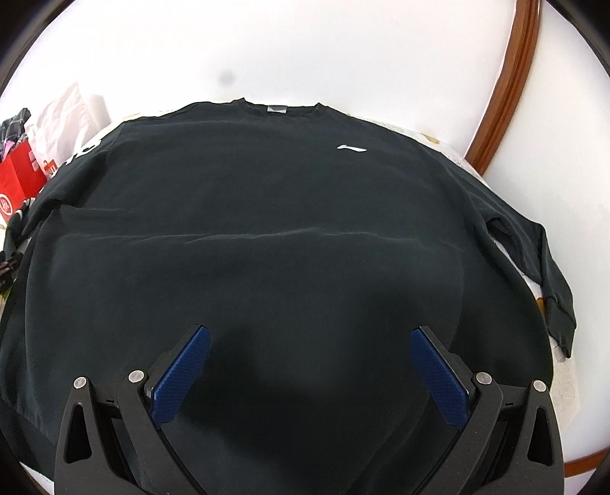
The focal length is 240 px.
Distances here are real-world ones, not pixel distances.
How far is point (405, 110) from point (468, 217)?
0.38 meters

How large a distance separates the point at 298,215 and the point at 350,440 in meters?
0.17

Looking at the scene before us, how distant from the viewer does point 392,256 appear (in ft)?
0.54

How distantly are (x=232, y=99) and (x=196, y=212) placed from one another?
0.39m

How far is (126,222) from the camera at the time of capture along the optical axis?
16.4 centimetres

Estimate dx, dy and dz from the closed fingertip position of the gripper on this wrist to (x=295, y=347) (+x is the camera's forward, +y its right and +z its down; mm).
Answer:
(-12, -9, 10)

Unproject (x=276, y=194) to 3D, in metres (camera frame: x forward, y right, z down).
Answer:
(0.210, -0.031, -0.060)

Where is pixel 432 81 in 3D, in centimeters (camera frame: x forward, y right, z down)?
(37.4, 28.7, -41.5)

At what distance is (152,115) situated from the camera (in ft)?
1.17

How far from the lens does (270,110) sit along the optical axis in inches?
14.60

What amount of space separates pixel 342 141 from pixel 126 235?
11.56 inches

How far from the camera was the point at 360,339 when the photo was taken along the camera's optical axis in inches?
4.91

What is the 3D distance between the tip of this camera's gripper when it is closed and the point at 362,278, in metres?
0.05

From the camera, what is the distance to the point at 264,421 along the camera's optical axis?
0.09 m

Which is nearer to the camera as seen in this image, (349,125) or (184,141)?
(184,141)

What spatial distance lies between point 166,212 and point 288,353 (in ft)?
0.53

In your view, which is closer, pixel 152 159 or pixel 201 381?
pixel 201 381

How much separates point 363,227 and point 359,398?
0.14 metres

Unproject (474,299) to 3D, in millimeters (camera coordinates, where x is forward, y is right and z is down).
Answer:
(151, 130, 32)

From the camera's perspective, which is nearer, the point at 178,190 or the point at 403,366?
the point at 403,366

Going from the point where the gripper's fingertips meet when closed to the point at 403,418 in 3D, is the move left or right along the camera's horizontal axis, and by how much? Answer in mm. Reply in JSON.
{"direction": "right", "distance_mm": 50}

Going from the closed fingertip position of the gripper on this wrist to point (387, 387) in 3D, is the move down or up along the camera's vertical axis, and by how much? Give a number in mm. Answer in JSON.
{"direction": "down", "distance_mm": 33}

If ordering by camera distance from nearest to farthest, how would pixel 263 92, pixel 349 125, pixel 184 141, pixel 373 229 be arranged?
1. pixel 373 229
2. pixel 184 141
3. pixel 349 125
4. pixel 263 92

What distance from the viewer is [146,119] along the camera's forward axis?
0.30 meters

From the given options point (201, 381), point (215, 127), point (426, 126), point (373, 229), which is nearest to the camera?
point (201, 381)

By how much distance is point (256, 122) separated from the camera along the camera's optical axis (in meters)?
0.32

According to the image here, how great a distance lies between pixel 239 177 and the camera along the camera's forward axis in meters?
0.22
